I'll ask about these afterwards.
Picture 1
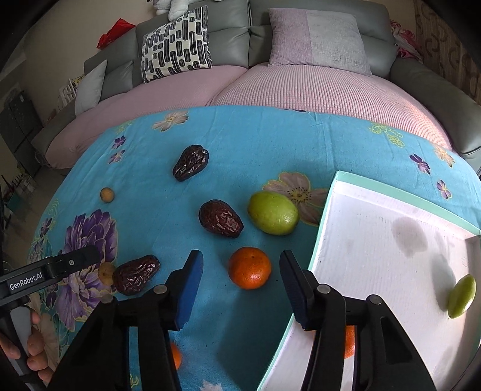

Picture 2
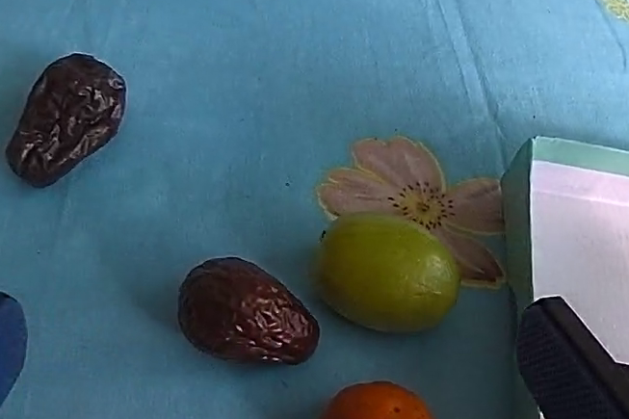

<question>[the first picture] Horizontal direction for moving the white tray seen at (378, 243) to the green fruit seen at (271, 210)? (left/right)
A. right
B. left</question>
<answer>B</answer>
